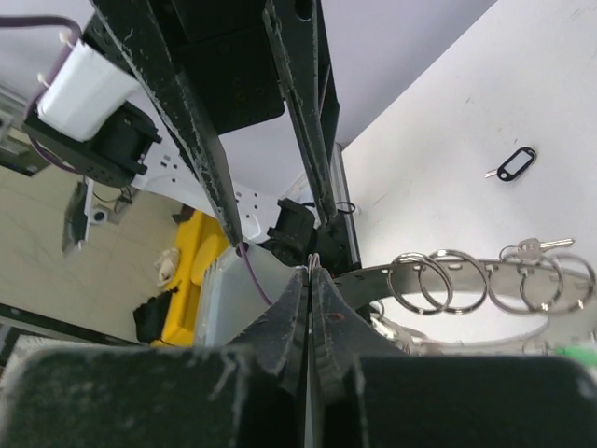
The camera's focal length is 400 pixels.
1. i need the depth for the spot at column 245, row 38
18.5 cm.
2. Is the spot at column 210, row 241 set back farther from the camera than the spot at column 70, row 159? (Y/N)
Y.
3. Compute the depth of the spot at column 551, row 98 in camera coordinates.
46.6 cm.
4. Say the depth of the spot at column 10, row 178.
271.9 cm.
